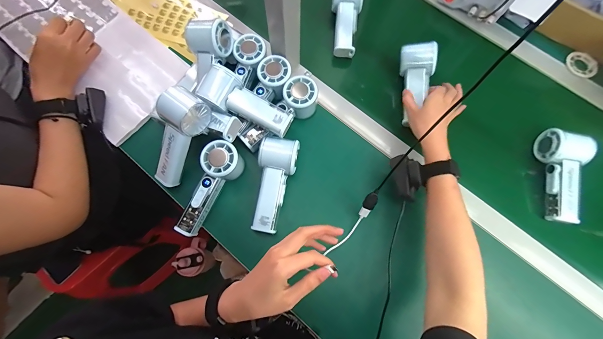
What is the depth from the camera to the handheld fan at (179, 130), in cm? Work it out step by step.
Edge pixels: (197, 97), (157, 179)
Real size across the line of sight ≈ 13.9 cm
Apparent size = √((197 − 157)² + (179 − 97)²) = 91 px
Focal length ≈ 280 px
Distance = focal length × real size / apparent size = 280 × 13.9 / 91 = 42.8 cm
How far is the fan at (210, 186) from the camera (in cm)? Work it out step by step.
Edge pixels: (226, 140), (192, 236)
Real size across the line of sight ≈ 16.3 cm
Apparent size = √((226 − 192)² + (236 − 140)²) = 102 px
Distance = focal length × real size / apparent size = 280 × 16.3 / 102 = 44.7 cm
